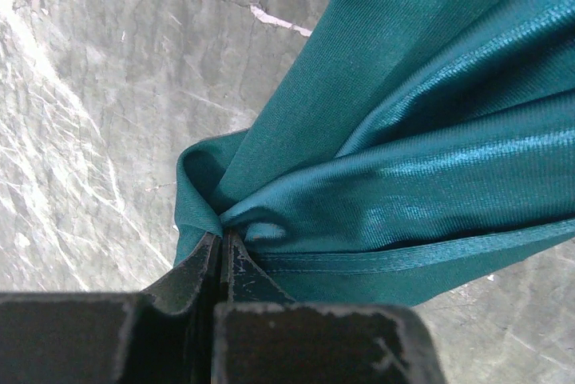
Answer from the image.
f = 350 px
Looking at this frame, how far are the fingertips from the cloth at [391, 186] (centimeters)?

7.0

